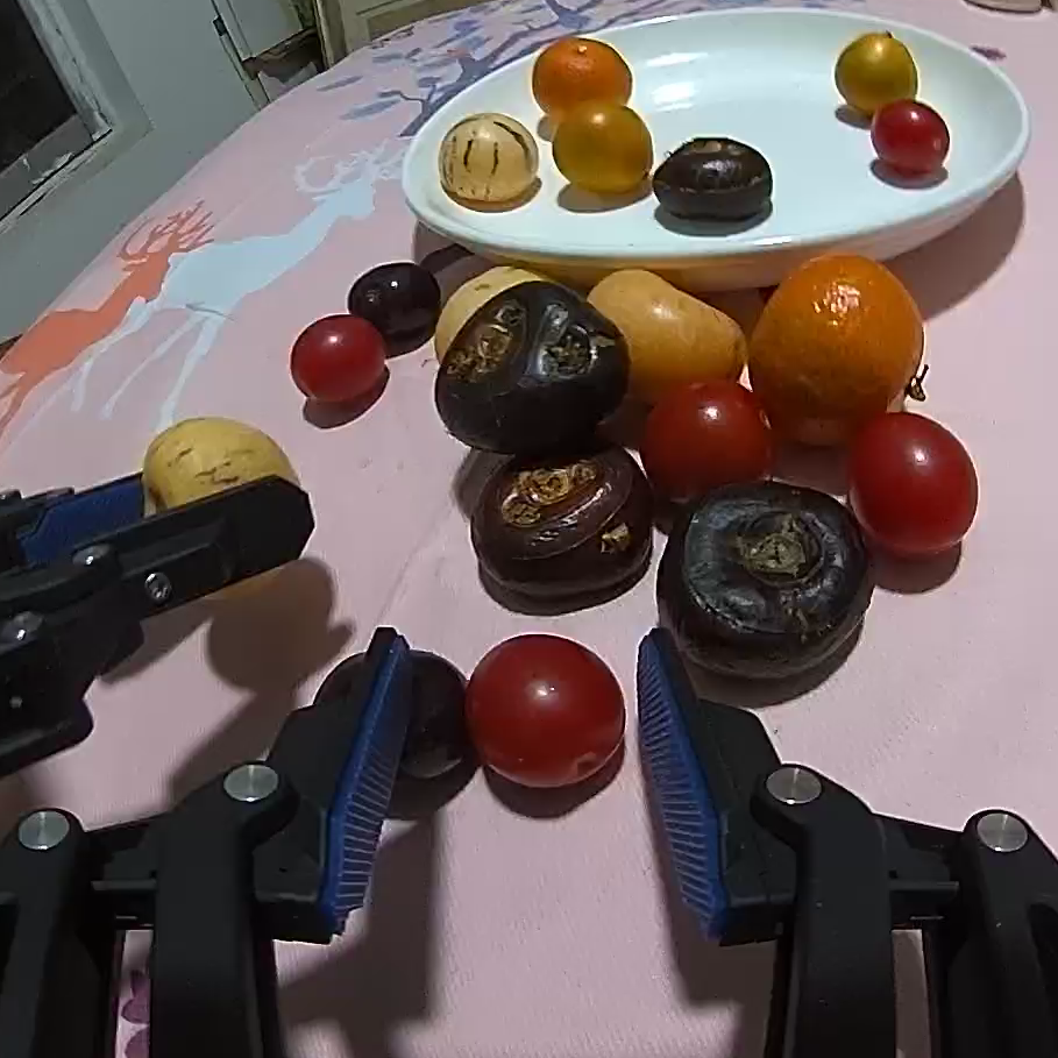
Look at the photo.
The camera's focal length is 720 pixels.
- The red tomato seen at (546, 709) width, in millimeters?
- Around 29 mm
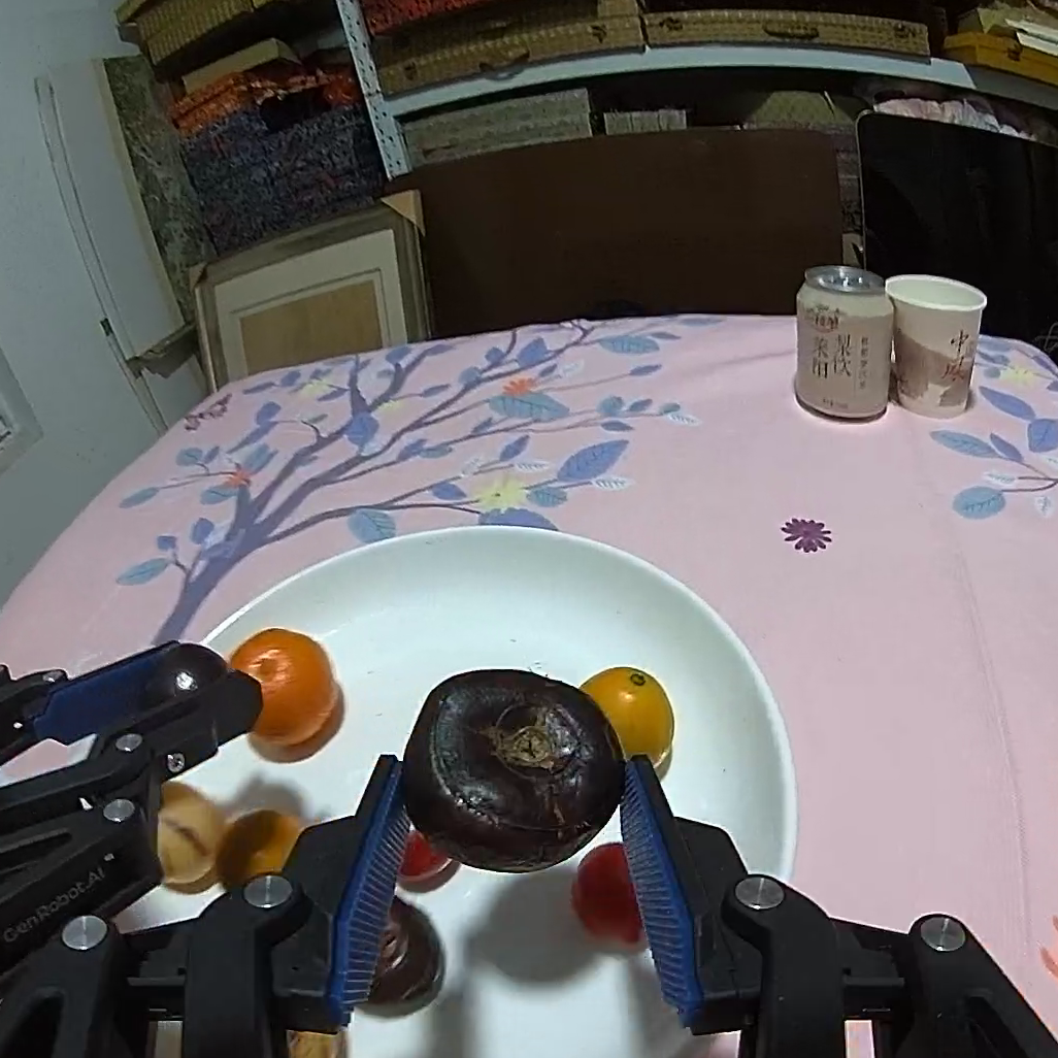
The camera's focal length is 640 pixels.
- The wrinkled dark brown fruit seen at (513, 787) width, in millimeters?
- Around 41 mm
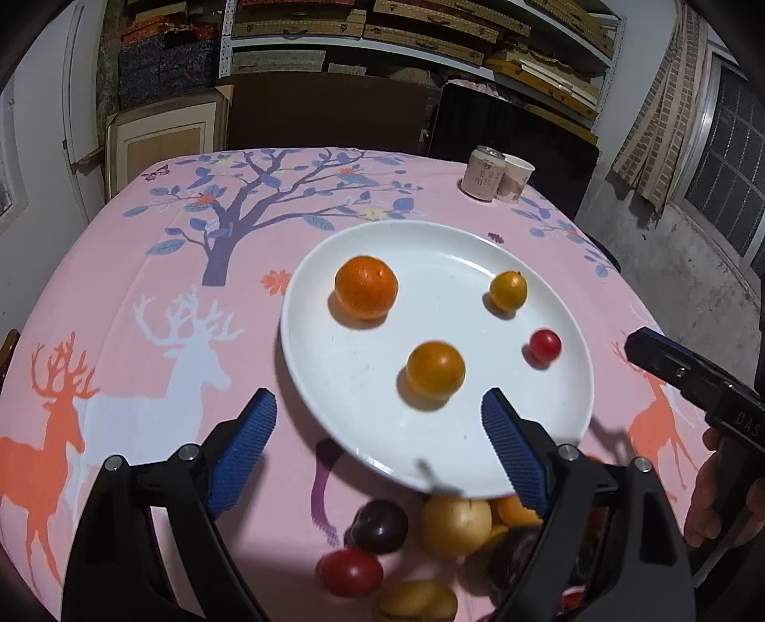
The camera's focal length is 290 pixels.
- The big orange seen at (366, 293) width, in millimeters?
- Around 46 mm
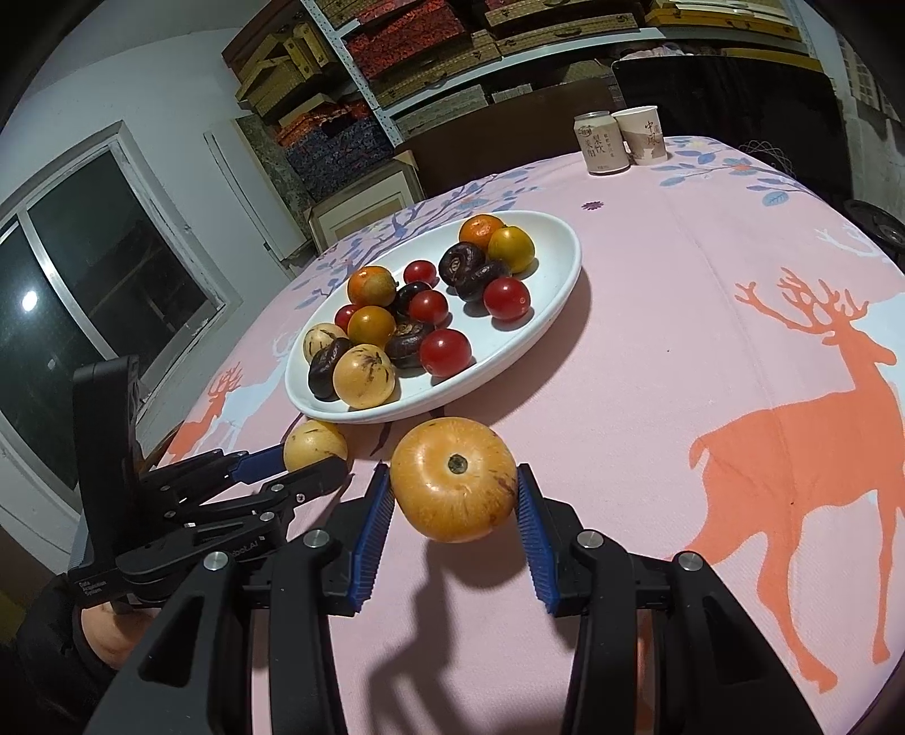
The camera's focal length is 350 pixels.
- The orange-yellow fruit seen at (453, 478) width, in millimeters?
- Around 41 mm
